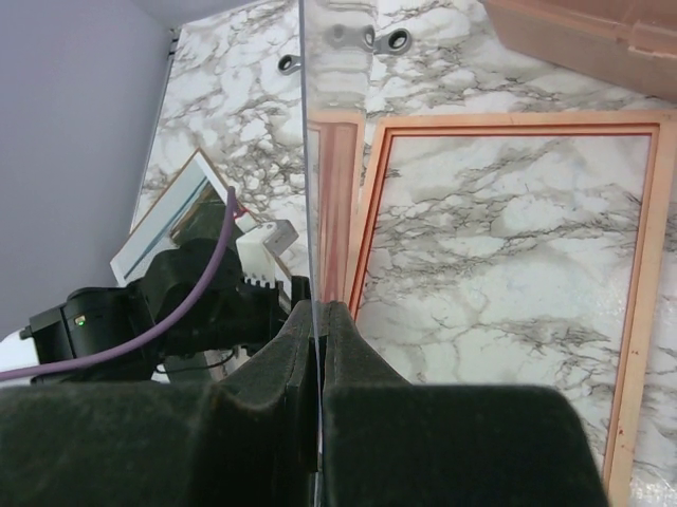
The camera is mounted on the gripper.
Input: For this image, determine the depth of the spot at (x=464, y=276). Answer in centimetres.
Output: The depth is 49.7 cm.
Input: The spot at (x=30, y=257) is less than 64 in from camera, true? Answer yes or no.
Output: Yes.
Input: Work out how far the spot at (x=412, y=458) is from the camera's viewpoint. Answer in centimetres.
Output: About 3.0 cm from the camera.
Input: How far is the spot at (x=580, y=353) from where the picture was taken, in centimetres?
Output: It's about 42.7 cm away.
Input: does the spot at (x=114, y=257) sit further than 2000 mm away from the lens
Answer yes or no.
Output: No.
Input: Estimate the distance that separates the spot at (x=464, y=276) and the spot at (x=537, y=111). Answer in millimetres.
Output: They're about 215 mm apart.
